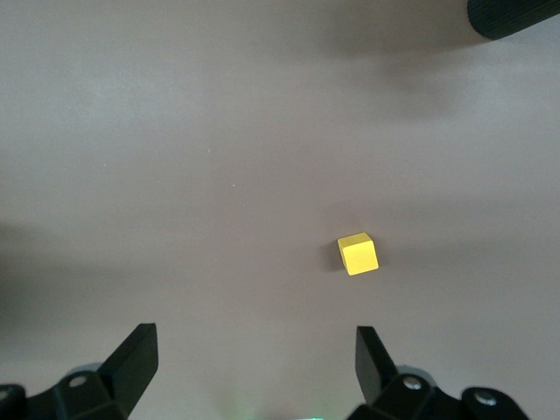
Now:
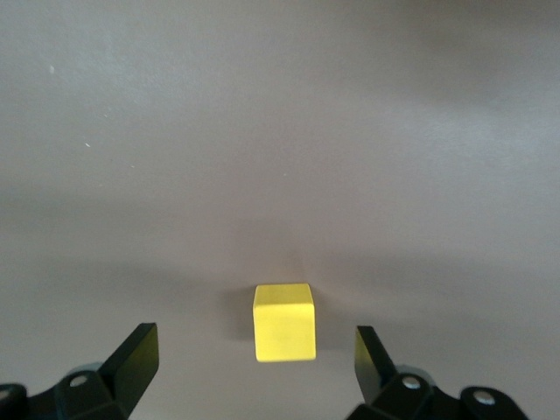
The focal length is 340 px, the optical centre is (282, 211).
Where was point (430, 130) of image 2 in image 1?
[415, 136]
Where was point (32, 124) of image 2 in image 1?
[202, 180]
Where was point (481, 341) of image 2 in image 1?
[467, 244]
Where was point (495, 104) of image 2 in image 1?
[448, 114]
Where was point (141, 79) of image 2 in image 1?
[255, 143]
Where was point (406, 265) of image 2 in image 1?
[416, 211]
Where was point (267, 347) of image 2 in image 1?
[353, 267]
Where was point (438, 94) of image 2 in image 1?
[416, 115]
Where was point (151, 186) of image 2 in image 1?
[271, 199]
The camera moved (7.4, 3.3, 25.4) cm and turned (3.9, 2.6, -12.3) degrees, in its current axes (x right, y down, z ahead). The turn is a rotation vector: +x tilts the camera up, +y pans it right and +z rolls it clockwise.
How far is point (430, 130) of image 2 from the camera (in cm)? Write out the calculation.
In image 1: (415, 136)
Lens distortion: small
Corrected for the turn = (415, 136) rotated by (-3.9, -2.6, 12.3) degrees = (406, 188)
Shift in y = 188 - 130 = 58 px
Pixels from centre = 188 - 211 = -23 px
Depth = (focal length × move down - pixels from centre × move ahead) / shift = (340 × 3.3 - (-23) × 25.4) / 58 = (1122 - (-584.2)) / 58 = 1706.2 / 58 = 29.4 cm
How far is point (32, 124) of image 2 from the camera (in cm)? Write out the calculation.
In image 1: (202, 180)
Lens distortion: small
Corrected for the turn = (202, 180) rotated by (-3.9, -2.6, 12.3) degrees = (192, 185)
Shift in x = 192 - 32 = 160 px
Pixels from centre = 192 - 282 = -90 px
Depth = (focal length × move right - pixels from centre × move ahead) / shift = (340 × 7.4 - (-90) × 25.4) / 160 = (2516 - (-2286)) / 160 = 4802 / 160 = 30.0 cm
